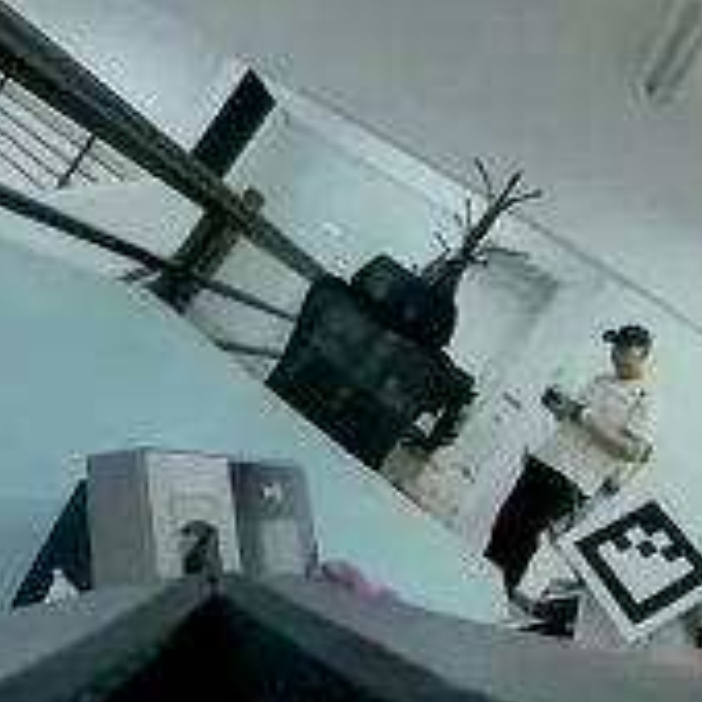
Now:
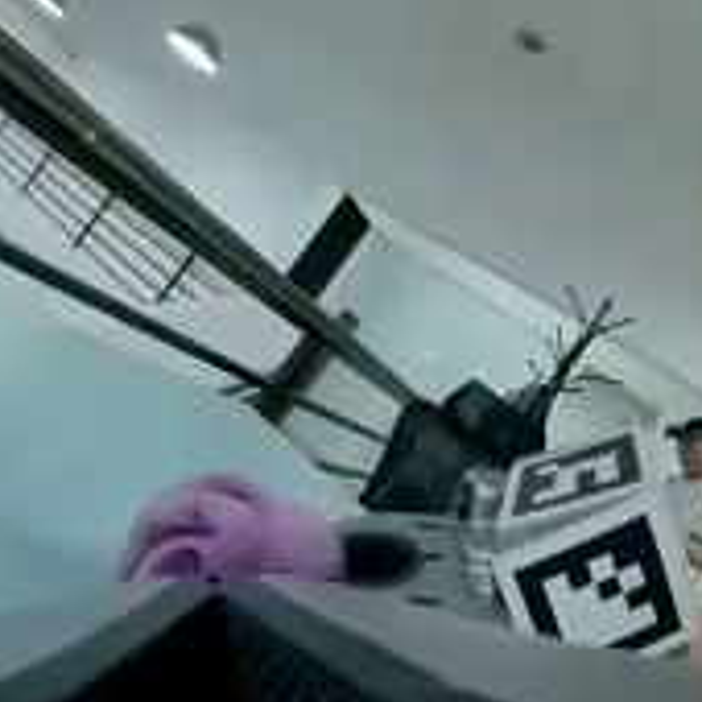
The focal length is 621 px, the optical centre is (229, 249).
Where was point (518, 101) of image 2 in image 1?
out of view
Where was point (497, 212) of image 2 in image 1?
[403, 87]
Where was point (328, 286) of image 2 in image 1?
[232, 164]
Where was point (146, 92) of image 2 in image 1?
out of view
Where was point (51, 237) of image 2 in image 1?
out of view
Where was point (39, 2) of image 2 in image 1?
out of view
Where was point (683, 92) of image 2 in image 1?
out of view
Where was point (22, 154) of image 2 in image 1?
out of view
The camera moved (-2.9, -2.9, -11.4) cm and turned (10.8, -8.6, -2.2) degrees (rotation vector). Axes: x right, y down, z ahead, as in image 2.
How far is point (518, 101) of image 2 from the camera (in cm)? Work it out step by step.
In image 1: out of view, so can't triangulate
Depth by eye ~ 465.6 cm
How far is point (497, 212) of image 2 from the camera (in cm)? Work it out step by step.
In image 1: (403, 87)
Lens distortion: too large to triangulate
Depth by eye ~ 445.6 cm
